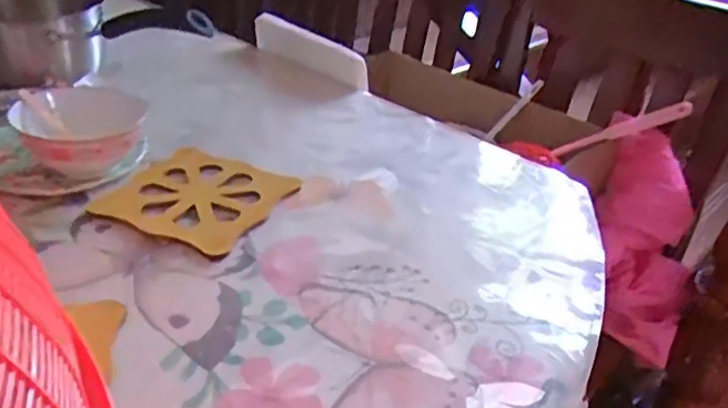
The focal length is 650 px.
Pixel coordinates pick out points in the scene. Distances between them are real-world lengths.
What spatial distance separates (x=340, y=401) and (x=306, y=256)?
0.495ft

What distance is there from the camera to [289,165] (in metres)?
0.69

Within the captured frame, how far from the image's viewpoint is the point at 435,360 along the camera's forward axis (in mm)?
443

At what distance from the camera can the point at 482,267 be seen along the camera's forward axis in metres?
0.54

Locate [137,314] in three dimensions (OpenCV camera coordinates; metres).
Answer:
(-0.160, 0.078, 0.455)

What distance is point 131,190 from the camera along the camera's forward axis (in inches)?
23.41

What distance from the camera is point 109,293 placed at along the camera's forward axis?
1.530 feet

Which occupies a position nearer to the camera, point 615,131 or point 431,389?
point 431,389

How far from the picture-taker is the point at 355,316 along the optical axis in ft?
1.55

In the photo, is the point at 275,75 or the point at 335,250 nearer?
the point at 335,250

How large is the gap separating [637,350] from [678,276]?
145mm

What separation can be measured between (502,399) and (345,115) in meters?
0.43

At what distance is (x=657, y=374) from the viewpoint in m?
1.07

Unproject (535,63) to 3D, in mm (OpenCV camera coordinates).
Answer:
(352, -289, 1329)

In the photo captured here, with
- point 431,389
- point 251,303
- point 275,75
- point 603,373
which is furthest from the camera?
point 603,373

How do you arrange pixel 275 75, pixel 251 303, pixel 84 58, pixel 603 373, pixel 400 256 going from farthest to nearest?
pixel 603 373 > pixel 275 75 > pixel 84 58 > pixel 400 256 > pixel 251 303

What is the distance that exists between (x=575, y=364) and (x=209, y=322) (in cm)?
26.2

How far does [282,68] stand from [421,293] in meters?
0.53

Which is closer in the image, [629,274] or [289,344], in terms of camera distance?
[289,344]

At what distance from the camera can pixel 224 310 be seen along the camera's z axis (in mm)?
464

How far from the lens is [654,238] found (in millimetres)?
1008

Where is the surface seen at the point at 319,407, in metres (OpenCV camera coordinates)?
(-0.028, 0.126, 0.400)

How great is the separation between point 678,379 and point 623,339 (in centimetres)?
14.9
